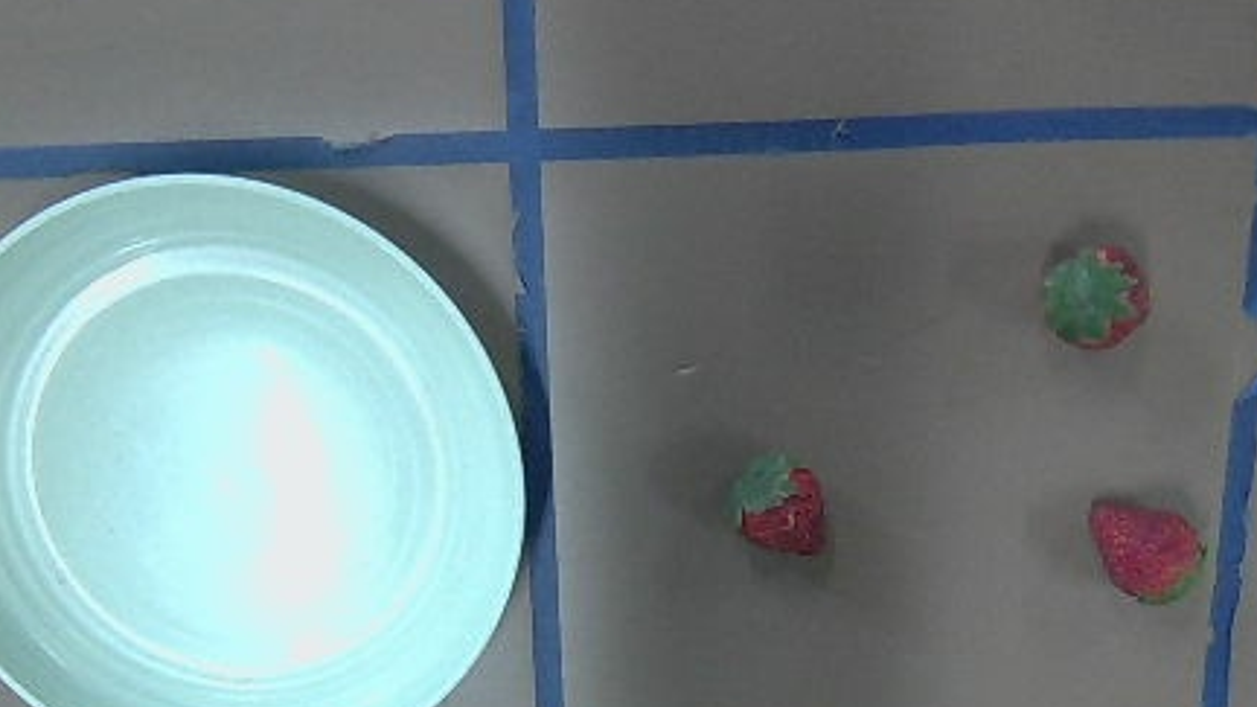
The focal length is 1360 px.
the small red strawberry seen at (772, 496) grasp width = 1.2 in
